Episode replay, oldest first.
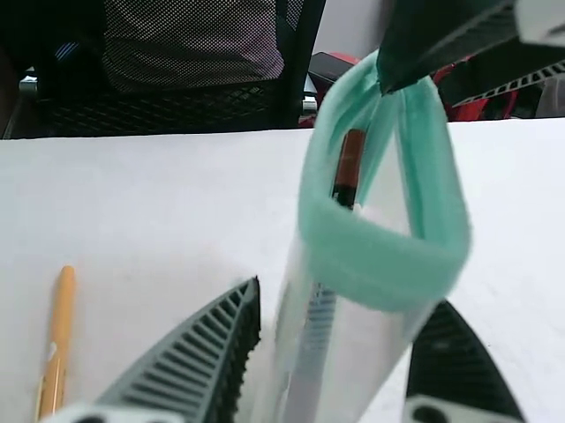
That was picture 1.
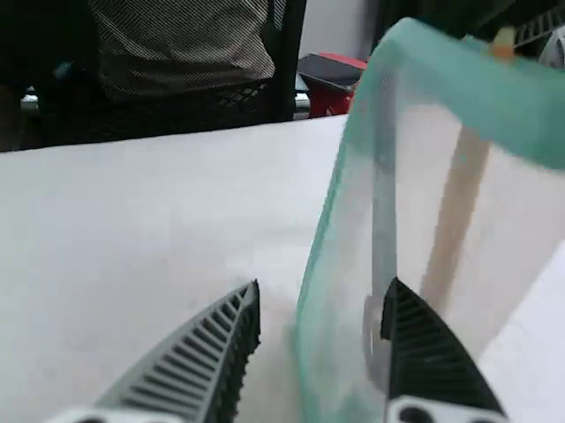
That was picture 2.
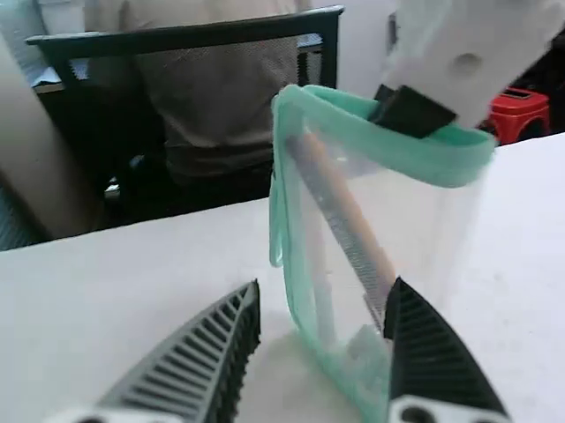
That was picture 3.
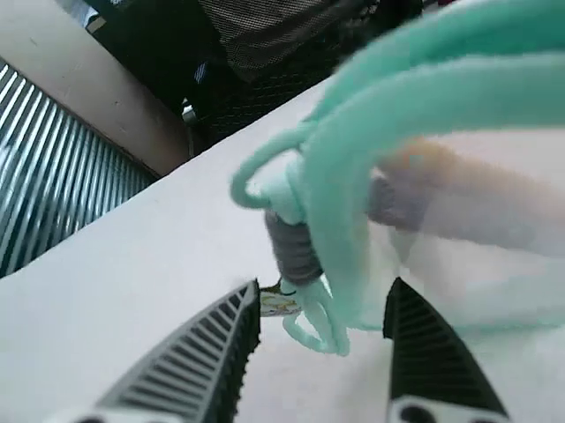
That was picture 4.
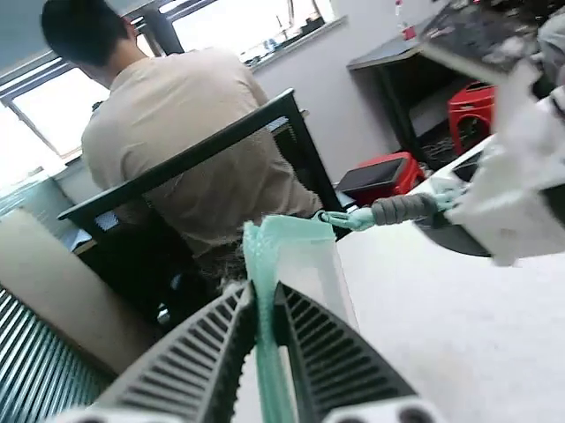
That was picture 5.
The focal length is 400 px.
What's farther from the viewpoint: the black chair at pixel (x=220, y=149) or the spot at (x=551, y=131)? black chair at pixel (x=220, y=149)
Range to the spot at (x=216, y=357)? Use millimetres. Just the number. 96
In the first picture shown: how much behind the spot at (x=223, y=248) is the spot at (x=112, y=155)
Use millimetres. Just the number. 85
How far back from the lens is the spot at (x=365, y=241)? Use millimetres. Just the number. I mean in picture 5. 580
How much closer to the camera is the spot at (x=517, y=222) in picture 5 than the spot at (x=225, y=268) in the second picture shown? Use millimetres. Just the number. 130
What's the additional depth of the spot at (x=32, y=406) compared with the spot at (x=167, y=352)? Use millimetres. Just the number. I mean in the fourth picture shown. 337
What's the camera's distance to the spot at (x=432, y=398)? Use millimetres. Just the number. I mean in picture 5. 328
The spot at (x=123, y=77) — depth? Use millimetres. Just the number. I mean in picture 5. 824
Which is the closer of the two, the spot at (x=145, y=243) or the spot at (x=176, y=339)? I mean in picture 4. spot at (x=176, y=339)
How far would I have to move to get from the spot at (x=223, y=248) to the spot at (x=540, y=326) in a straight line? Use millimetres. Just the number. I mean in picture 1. 249
